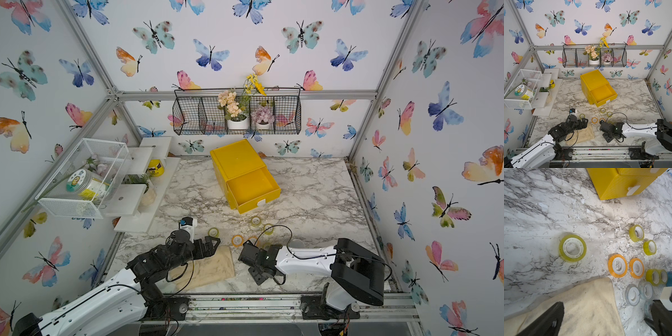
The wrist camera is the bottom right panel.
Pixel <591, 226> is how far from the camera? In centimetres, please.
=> 22.5 cm
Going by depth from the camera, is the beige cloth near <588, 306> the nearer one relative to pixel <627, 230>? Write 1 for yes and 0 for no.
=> 1
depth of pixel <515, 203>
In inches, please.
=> 7.2 in
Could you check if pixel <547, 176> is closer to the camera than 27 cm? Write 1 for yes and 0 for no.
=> 1
